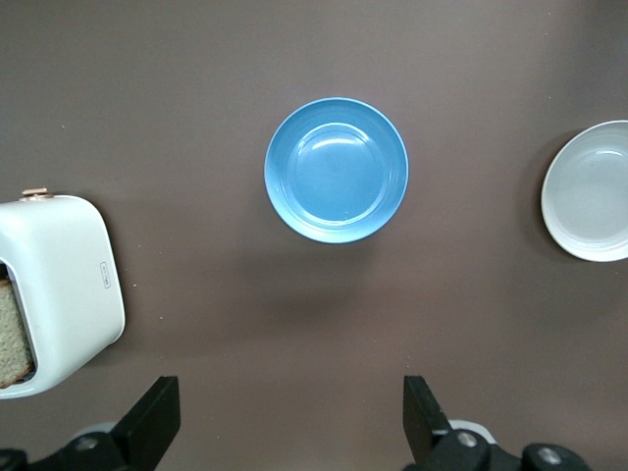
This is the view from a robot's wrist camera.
how far do the fingers have to go forward to get to the white toaster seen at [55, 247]
=> About 285 millimetres
How far across, left or right, is the blue plate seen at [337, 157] from the jaws?
=> 38 millimetres to the right
Given the gripper's current pointing direction, how far ahead of the fingertips is the blue plate?
=> About 389 millimetres
